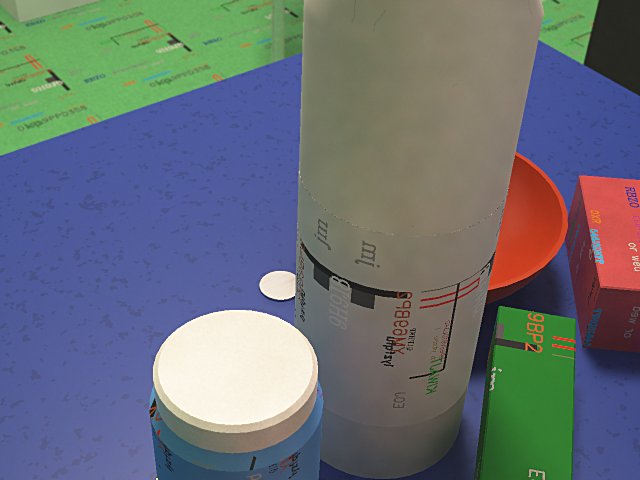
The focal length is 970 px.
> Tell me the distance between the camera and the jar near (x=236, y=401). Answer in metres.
0.339 m
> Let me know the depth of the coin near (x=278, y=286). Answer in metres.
0.575 m
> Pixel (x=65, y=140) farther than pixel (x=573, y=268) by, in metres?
0.096 m
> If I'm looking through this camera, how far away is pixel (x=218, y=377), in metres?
0.347 m
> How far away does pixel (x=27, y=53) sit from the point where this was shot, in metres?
2.594 m
